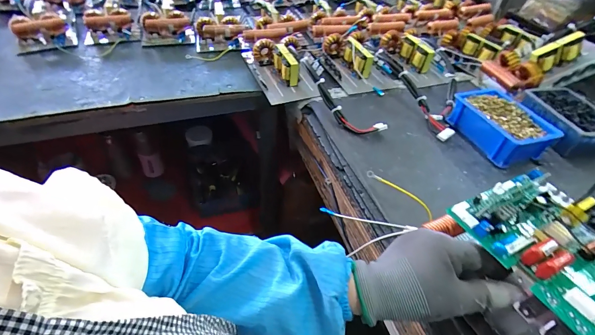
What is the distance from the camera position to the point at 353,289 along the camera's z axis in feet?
0.982

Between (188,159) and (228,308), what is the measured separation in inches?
37.66

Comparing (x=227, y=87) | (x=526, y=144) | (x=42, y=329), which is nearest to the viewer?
(x=42, y=329)

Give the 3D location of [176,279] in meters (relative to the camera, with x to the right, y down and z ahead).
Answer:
(-0.108, 0.099, 0.275)

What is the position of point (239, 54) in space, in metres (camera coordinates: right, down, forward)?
(-0.136, -0.262, 0.734)

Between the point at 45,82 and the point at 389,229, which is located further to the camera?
the point at 45,82

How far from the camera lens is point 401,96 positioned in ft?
2.191

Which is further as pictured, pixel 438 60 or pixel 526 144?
pixel 438 60

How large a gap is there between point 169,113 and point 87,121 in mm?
145

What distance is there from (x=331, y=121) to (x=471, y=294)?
0.369m

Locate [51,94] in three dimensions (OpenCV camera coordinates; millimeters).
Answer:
(-482, -143, 606)

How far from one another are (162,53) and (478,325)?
783 mm

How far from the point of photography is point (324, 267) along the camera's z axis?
0.921 ft

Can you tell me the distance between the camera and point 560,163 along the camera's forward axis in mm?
557

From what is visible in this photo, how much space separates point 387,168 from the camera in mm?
503

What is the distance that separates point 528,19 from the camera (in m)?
0.968

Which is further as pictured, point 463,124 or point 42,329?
point 463,124

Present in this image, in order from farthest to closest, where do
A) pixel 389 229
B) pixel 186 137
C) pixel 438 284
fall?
pixel 186 137 → pixel 389 229 → pixel 438 284

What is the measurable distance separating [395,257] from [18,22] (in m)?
0.987

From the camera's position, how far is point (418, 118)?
0.603 meters

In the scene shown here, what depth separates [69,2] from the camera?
95.5 cm

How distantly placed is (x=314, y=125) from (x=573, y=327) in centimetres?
43.0

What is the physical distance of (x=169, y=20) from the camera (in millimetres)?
765
